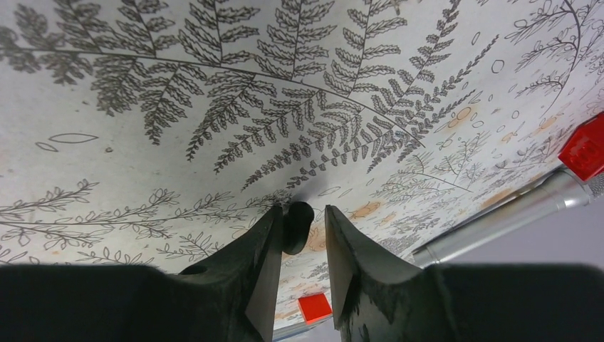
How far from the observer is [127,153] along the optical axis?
85 millimetres

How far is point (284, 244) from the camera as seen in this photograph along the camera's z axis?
0.512ft

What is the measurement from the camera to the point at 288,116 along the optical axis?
0.101 meters

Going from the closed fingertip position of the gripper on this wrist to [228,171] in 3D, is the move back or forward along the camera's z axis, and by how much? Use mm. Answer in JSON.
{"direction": "back", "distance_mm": 39}

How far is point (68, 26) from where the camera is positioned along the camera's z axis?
5.6 centimetres

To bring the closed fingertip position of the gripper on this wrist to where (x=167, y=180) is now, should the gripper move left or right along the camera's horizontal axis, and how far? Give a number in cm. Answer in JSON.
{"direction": "left", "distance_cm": 4.4}

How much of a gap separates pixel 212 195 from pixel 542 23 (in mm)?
143

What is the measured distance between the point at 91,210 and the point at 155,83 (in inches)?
2.08

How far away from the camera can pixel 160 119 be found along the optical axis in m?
0.081

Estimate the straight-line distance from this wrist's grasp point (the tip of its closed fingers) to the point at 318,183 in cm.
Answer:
1.6

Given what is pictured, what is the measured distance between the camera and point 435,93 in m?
0.126

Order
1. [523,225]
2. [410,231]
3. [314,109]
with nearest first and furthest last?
[314,109]
[410,231]
[523,225]

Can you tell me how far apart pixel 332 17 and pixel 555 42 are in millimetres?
117

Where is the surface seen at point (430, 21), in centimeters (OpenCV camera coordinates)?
(3.8, -4.6, 9.3)

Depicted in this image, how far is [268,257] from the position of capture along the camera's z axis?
0.096 meters

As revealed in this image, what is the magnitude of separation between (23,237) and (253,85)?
3.36 inches

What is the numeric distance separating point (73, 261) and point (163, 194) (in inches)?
1.86

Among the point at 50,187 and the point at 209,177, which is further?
the point at 209,177

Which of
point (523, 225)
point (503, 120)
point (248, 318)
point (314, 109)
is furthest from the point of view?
point (523, 225)

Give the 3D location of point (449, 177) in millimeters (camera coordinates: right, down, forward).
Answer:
(104, 2, 221)

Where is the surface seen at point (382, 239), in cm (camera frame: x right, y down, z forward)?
(7.2, 6.0, 28.6)

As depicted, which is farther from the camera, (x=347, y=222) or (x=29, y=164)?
(x=347, y=222)

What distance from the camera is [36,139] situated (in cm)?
7.1

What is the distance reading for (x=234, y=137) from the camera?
98mm

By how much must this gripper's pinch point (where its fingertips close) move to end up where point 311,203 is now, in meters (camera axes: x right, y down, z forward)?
(0.004, -0.003, 0.011)

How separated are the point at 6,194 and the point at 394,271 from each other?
3.95 inches
